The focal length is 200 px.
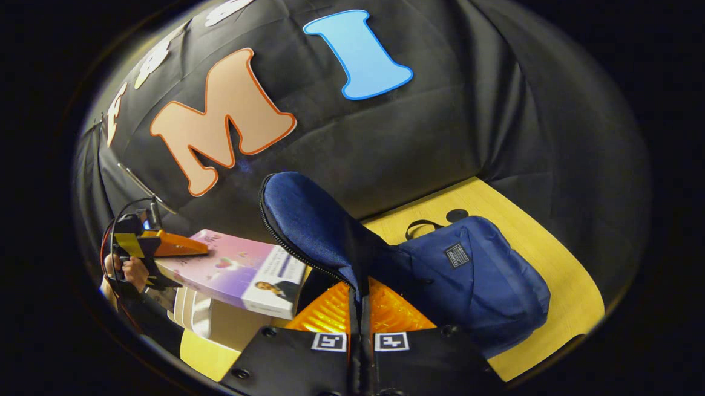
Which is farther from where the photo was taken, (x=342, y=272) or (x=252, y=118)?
(x=252, y=118)

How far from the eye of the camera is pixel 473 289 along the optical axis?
205mm

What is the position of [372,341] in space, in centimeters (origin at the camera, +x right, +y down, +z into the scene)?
(0.7, 7.1, 6.2)

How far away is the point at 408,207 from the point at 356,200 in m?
0.151

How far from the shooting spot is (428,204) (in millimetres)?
512

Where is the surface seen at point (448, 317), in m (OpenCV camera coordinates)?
(0.124, 0.182, 0.187)

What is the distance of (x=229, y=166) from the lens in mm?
398

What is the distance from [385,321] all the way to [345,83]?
444 millimetres

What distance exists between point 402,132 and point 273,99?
1.007 feet

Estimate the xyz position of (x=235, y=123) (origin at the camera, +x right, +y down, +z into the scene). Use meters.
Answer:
(-0.266, -0.189, 0.345)

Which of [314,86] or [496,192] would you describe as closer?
[314,86]

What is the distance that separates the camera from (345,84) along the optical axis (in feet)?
1.148

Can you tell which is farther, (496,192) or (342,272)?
(496,192)

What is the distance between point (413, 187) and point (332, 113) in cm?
30.2

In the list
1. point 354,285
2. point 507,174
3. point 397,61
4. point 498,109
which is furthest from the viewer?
point 507,174

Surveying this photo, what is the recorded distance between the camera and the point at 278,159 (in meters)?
0.420

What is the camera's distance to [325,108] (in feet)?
1.230

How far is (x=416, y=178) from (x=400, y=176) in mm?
47

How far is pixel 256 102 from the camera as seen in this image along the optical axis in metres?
0.336

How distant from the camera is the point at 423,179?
0.497m

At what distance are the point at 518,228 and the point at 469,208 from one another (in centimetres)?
14.8

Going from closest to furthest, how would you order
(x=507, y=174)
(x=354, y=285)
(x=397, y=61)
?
(x=354, y=285)
(x=397, y=61)
(x=507, y=174)

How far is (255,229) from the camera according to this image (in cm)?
53.4
